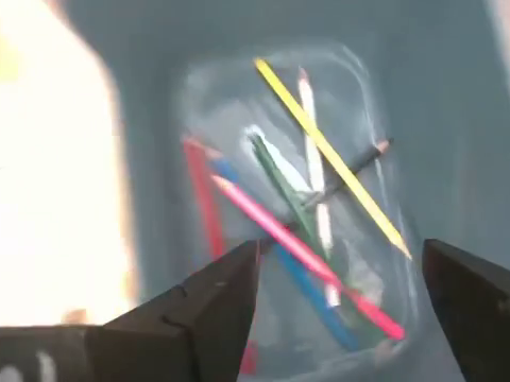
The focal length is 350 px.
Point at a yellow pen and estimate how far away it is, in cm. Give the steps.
Position in the image: (305, 121)
Edges: (257, 58), (410, 257)
Span in pixels = sqrt((410 - 257)^2 + (257 - 58)^2) = 251 px
Actual span: about 18.2 cm
Depth = focal length * actual span / span in pixels = 350 * 18.2 / 251 = 25.4 cm
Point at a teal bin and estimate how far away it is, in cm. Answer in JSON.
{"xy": [424, 42], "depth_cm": 19.6}
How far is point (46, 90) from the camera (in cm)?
24.3
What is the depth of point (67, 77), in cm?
24.5
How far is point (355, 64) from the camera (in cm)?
25.5
